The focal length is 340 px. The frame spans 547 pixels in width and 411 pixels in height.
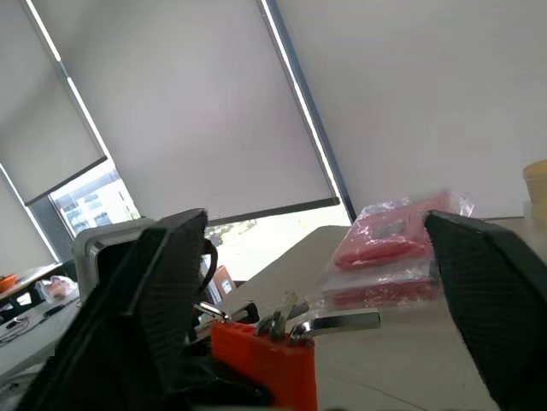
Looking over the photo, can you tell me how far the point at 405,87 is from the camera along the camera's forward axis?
2.486 ft

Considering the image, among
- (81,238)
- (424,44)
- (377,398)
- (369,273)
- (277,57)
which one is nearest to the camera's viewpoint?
(81,238)

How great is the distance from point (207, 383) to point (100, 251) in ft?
0.262

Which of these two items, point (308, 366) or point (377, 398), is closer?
point (308, 366)

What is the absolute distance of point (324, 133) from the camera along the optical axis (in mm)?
987

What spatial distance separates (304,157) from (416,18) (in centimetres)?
49.5

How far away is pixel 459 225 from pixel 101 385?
85 mm

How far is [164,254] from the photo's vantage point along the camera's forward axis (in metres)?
0.071

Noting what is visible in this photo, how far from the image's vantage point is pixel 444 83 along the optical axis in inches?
27.45

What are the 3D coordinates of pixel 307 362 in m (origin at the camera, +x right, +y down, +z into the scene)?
(0.012, 0.052, 0.112)

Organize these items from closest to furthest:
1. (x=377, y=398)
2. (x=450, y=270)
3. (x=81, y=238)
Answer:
1. (x=450, y=270)
2. (x=81, y=238)
3. (x=377, y=398)

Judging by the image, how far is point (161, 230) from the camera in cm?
7.8

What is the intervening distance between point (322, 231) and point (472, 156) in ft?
1.200

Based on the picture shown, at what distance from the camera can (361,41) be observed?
781 mm

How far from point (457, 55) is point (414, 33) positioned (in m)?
0.099

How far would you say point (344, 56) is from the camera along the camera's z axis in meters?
0.832

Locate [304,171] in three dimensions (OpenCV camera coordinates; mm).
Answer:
(113, -109, 1100)

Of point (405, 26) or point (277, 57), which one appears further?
point (277, 57)

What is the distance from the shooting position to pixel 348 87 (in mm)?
863

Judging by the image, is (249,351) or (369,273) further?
(369,273)

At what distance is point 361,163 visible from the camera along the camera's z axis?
0.941 meters

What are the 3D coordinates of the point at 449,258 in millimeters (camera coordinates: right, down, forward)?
(48, 14, 91)

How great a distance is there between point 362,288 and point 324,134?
60.7 centimetres
